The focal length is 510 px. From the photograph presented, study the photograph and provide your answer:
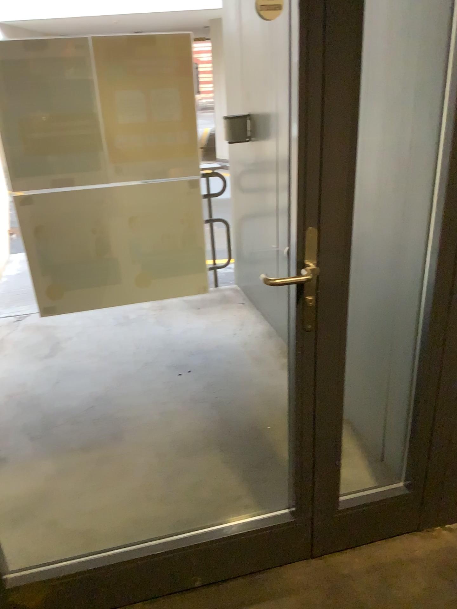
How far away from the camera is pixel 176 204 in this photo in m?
1.23

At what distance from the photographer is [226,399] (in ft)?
8.55

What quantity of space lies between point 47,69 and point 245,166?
6.79ft

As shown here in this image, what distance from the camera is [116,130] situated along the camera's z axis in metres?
1.12

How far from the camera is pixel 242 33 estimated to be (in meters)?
2.78

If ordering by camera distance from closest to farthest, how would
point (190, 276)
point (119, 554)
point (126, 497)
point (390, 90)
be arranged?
point (190, 276) → point (119, 554) → point (390, 90) → point (126, 497)

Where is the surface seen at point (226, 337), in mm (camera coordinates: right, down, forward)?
(-9, 254, 3209)

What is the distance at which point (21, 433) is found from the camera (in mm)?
2420

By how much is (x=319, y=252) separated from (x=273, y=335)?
1.92m

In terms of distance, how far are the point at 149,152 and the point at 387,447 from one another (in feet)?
4.86

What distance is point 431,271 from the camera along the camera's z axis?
150cm

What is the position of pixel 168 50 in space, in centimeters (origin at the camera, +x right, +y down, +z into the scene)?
(-13, -53, 109)

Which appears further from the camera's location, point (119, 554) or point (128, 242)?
point (119, 554)

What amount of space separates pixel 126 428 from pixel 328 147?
1.73 meters

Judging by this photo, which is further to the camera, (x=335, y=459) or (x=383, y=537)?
(x=383, y=537)

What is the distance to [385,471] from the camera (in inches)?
79.0

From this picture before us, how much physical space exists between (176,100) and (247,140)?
1.92m

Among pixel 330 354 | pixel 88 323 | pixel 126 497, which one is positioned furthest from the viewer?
pixel 88 323

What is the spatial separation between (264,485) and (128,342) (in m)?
1.46

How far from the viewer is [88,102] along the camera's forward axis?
109 centimetres

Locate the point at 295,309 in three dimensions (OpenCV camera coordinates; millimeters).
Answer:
(181, 31, 1351)

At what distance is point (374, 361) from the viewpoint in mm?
2031

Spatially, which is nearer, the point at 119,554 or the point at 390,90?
the point at 119,554
